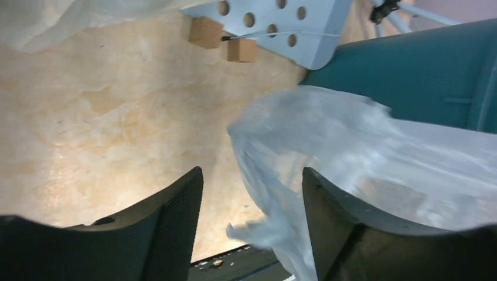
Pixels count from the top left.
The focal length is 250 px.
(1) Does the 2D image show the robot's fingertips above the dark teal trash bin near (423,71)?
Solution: No.
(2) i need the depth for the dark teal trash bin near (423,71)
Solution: Roughly 30.7cm from the viewpoint.
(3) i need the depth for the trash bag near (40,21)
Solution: Roughly 13.2cm from the viewpoint.
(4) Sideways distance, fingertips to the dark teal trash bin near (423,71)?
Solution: Just about 20.9cm right.
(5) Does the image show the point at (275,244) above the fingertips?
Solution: No.
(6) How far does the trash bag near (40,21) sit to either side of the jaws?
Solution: 11.2cm left, roughly.
